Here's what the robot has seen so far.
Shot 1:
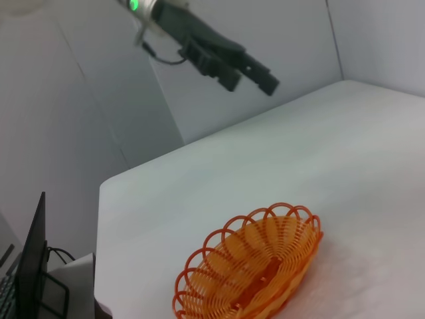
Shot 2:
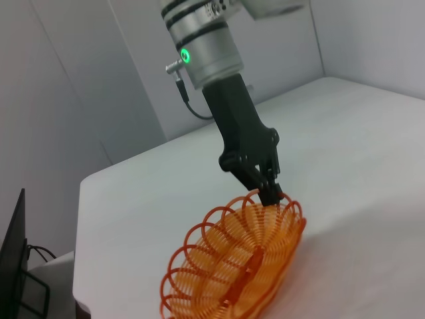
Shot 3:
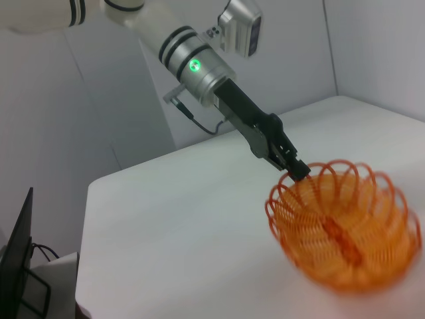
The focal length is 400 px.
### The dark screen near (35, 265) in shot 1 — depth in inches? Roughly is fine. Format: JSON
{"result_in": 32}

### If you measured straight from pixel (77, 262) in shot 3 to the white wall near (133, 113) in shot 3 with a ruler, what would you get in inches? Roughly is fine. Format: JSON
{"result_in": 19}

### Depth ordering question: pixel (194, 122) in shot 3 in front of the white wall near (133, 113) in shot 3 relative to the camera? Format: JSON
{"result": true}

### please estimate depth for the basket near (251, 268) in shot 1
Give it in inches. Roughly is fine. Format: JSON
{"result_in": 18}

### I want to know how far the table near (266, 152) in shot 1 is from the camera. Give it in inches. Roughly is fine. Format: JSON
{"result_in": 28}

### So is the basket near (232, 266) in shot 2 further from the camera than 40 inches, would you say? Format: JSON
{"result": false}

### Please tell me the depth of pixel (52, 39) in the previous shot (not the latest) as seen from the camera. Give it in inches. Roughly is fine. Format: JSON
{"result_in": 44}

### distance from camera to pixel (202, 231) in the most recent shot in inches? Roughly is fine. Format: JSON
{"result_in": 22}

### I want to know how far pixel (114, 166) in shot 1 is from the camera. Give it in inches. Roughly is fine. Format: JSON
{"result_in": 51}

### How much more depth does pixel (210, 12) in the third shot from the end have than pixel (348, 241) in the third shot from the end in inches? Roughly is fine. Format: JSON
{"result_in": 15}

